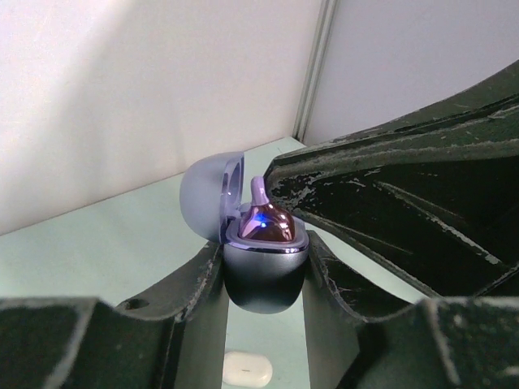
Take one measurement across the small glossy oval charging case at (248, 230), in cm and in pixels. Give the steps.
Actual size ~ 5.5 cm
Edge pixels: (207, 158), (292, 304)
Size in pixels = sqrt((292 - 207)**2 + (304 - 158)**2) = 169 px
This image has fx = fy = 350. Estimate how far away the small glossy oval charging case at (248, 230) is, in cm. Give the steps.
Distance = focal length * actual size / size in pixels = 350 * 5.5 / 169 = 11.4 cm
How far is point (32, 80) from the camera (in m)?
0.484
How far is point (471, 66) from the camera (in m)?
0.667
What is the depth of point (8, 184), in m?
0.527
